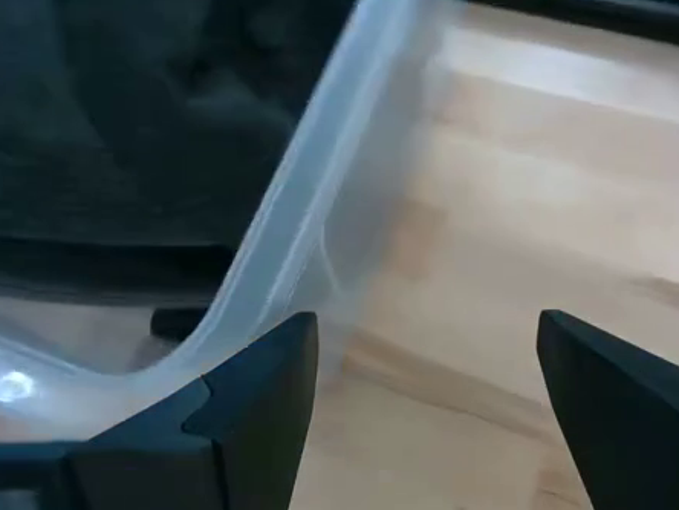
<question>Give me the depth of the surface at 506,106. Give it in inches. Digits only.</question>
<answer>10.7</answer>
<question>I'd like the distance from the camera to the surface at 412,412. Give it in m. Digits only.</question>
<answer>0.224</answer>
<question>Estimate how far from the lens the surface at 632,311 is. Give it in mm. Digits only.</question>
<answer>218</answer>
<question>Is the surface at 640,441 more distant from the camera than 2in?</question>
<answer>Yep</answer>
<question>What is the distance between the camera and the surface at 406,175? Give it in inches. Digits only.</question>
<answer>10.6</answer>
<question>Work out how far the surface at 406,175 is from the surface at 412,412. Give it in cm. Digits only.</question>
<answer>12.4</answer>
